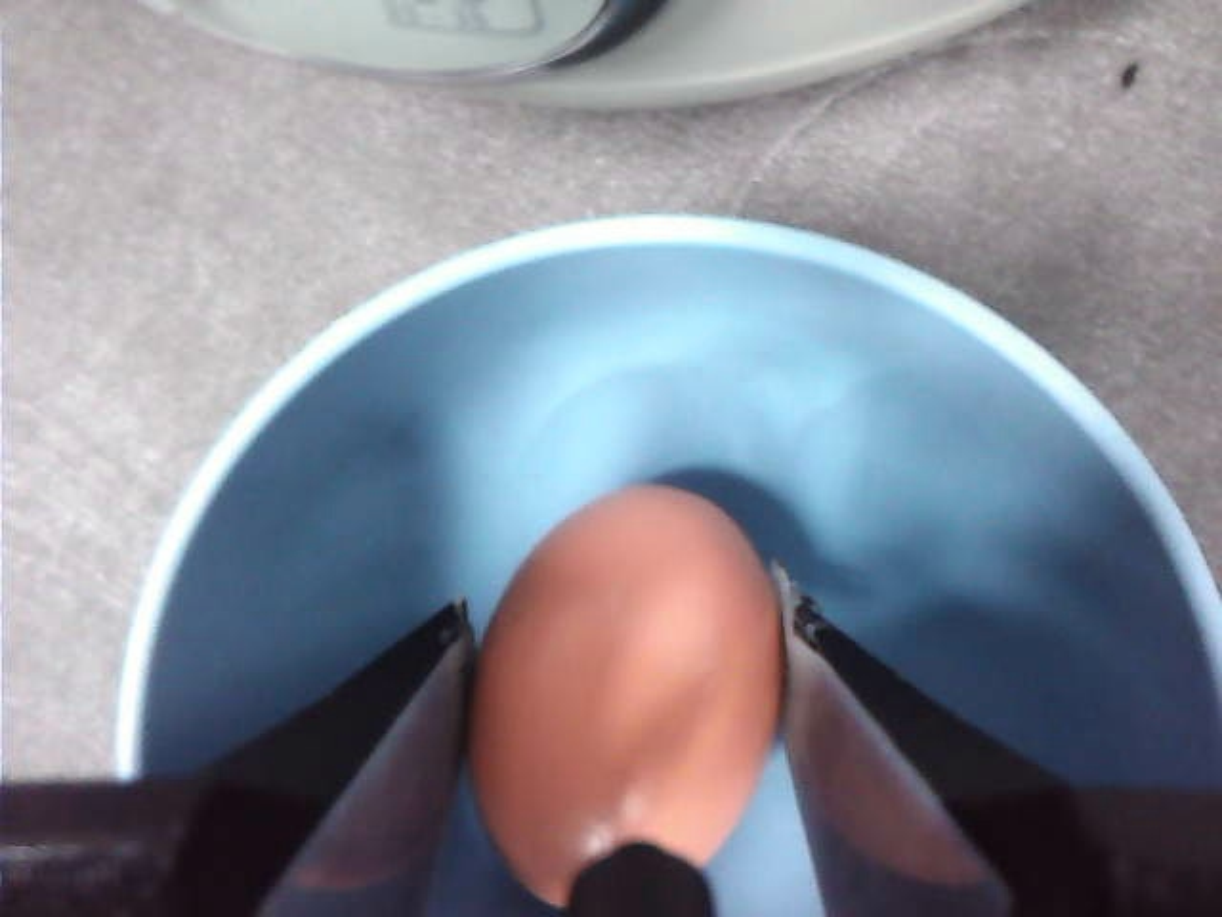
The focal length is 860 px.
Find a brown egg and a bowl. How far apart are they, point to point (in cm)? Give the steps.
Brown egg: pixel (625, 707), depth: about 10.3 cm
Bowl: pixel (969, 514), depth: about 11.5 cm
Gap across the image: about 5.1 cm
Depth gap = 11.5 - 10.3 = 1.2 cm
Total distance = sqrt(gap across the image^2 + depth gap^2) = sqrt(5.1^2 + 1.2^2) = 5.2 cm
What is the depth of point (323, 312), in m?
0.162
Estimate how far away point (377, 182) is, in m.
0.161
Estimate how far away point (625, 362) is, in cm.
12.5
